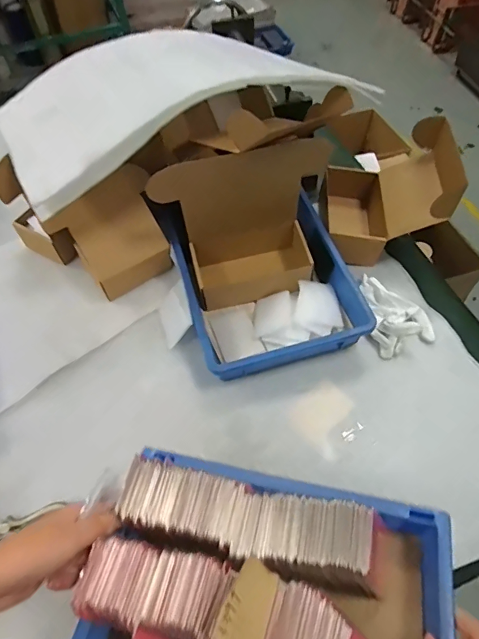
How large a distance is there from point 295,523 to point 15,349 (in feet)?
1.60

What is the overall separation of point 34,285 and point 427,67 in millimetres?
2529

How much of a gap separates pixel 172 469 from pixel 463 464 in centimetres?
37.5

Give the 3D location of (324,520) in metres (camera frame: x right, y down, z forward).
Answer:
(0.074, 0.174, 0.370)

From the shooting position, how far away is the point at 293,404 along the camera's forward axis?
60.9 cm

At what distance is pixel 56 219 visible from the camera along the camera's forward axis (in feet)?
2.09

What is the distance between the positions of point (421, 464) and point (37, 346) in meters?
0.57

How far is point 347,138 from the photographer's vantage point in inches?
57.70

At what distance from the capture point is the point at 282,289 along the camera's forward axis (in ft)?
2.24

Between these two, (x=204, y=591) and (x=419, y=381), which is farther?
(x=419, y=381)

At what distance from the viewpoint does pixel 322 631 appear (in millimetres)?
329

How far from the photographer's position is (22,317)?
67.5cm

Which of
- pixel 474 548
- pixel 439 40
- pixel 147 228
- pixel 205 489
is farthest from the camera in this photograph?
pixel 439 40

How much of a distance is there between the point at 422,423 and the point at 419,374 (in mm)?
76

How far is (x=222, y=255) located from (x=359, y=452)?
378mm

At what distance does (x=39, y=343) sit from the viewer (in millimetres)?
652

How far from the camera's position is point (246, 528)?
0.37m

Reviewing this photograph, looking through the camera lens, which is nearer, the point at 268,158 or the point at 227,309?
the point at 268,158

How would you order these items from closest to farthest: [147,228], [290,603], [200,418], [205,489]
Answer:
[290,603] < [205,489] < [200,418] < [147,228]

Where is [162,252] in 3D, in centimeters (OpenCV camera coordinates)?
(-12.4, -10.8, 68.7)

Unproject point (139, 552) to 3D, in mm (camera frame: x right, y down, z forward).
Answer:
(-87, 200, 369)

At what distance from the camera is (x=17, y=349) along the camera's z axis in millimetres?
642

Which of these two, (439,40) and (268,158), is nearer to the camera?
(268,158)
